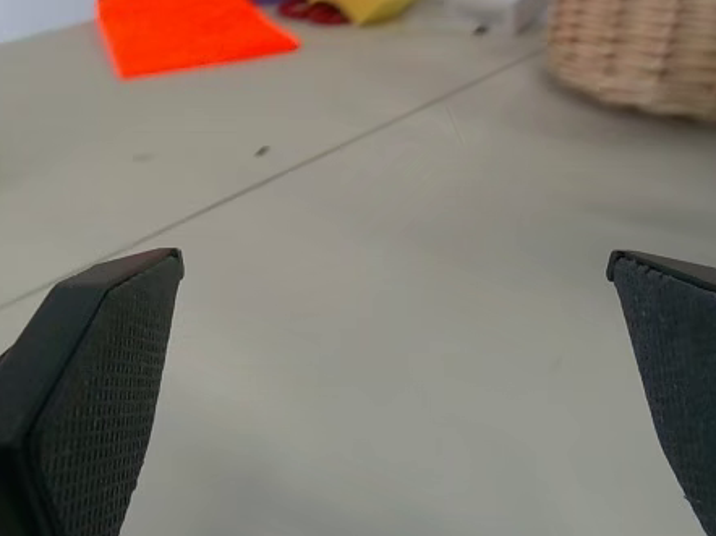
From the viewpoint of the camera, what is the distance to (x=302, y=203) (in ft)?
1.116

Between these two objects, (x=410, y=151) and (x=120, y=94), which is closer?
(x=410, y=151)

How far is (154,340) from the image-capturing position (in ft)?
0.297

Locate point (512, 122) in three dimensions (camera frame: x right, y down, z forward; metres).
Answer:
(0.101, -0.096, 0.419)

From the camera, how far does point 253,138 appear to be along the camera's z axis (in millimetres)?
404

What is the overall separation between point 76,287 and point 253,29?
0.553 meters

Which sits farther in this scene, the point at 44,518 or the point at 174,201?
the point at 174,201

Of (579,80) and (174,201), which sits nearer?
(174,201)

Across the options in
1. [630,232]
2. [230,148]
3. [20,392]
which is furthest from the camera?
[230,148]

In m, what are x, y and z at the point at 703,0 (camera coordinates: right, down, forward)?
(0.200, -0.155, 0.365)

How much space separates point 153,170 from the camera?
37.2cm

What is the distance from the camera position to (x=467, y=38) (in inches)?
22.56

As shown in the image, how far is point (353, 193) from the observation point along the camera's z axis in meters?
0.347

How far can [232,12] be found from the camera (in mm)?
611

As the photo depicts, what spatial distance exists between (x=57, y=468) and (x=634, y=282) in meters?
0.082

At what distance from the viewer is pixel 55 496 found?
6.2 cm

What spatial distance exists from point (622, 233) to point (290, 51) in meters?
0.347

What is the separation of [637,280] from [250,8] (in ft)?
1.977

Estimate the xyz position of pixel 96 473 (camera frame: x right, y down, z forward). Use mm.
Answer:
(-29, 22, 70)

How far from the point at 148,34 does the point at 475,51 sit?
0.962 ft

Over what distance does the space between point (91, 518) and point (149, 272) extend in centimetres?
3.3

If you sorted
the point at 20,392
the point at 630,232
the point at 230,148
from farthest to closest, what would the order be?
the point at 230,148 > the point at 630,232 > the point at 20,392

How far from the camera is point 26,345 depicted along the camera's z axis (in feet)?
0.220
